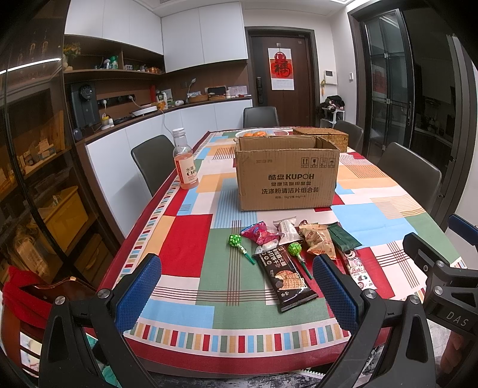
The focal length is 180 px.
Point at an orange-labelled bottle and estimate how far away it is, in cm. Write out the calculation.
Pixel: (183, 156)
Endpoints: (174, 161), (193, 156)
Size in the image = √((193 - 174)² + (161 - 156)²) = 20 px
Real size ≈ 5.9 cm
Distance = focal length × real size / size in the image = 180 × 5.9 / 20 = 53.1 cm
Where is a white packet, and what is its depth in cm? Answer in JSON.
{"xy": [284, 225], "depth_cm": 35.3}
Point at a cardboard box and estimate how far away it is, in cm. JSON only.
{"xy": [301, 166], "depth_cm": 36.8}
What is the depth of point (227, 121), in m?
2.09
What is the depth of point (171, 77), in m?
1.97
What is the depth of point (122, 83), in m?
1.34
